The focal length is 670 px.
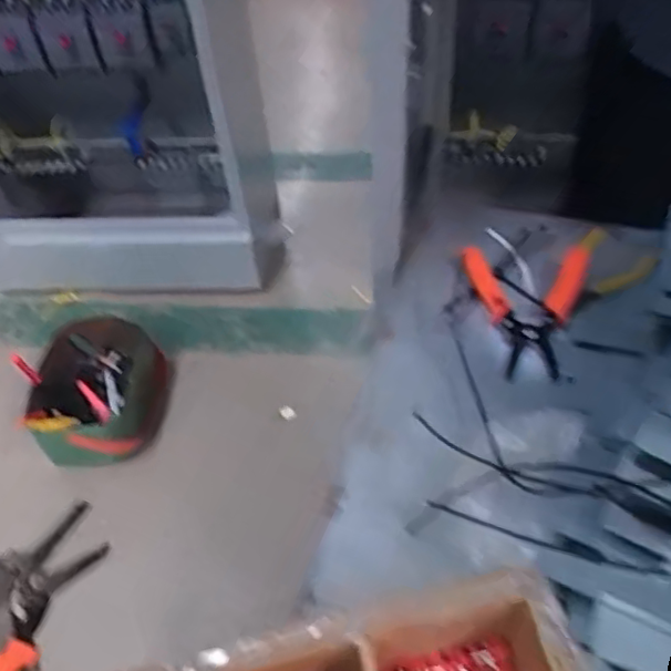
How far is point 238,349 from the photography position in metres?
1.574

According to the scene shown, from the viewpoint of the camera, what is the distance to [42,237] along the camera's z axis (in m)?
1.617

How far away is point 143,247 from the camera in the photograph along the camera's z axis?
165.0 centimetres

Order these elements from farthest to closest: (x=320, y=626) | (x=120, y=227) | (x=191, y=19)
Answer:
(x=120, y=227)
(x=191, y=19)
(x=320, y=626)

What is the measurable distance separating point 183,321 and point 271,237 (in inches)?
16.11

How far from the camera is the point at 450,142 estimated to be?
160.0cm

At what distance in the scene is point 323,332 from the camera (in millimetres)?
1546

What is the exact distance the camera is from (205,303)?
1639 mm

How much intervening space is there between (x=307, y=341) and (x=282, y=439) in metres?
0.237

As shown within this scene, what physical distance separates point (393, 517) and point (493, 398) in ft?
0.413

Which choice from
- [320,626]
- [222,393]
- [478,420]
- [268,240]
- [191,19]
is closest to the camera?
[320,626]

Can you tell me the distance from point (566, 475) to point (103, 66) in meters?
1.278

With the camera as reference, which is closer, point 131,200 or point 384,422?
point 384,422

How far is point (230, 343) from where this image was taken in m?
1.593

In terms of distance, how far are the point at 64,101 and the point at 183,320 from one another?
56.6 cm

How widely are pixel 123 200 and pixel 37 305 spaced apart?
0.341 metres

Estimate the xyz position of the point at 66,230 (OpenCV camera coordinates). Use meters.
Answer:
(-0.648, -0.253, 1.628)

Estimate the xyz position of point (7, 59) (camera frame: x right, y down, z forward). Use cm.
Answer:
(-65.4, -55.0, 134.3)

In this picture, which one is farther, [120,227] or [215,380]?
[120,227]

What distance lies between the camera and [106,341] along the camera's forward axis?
149.7 cm

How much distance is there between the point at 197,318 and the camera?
1.608 meters

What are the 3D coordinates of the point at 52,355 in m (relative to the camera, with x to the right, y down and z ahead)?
(-0.624, 0.045, 1.487)

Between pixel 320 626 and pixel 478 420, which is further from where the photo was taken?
pixel 478 420
